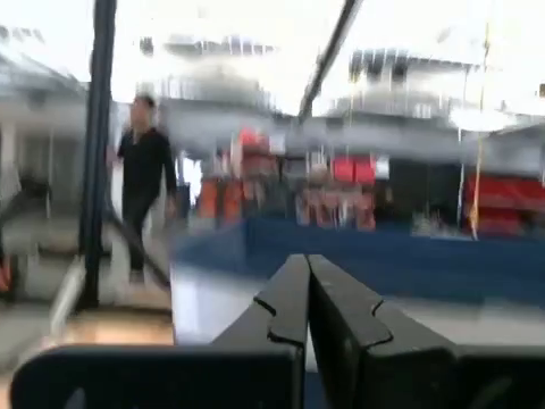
Estimate the distance from the camera to pixel (118, 225). No need to be exact. Answer: around 73 cm
How far do you reckon pixel (105, 81) is from pixel (220, 216)? No need to be exact. Answer: around 184 cm
Depth reading at pixel (316, 319)? No need to be exact. Answer: around 9 cm
Seen from the camera, which is farther off, pixel (455, 253) or pixel (220, 216)? Answer: pixel (220, 216)
Give me the range from the camera to pixel (239, 357). No need to be exact. Answer: around 3 cm
Is pixel (268, 238) nearer to the camera than pixel (105, 81), or the other way round? Answer: pixel (268, 238)
How far do you reckon pixel (316, 319) is from pixel (455, 253)? No need to be exact. Answer: around 38 cm
how far away is pixel (268, 238) from pixel (239, 357)
No need to be exact. Answer: around 36 cm
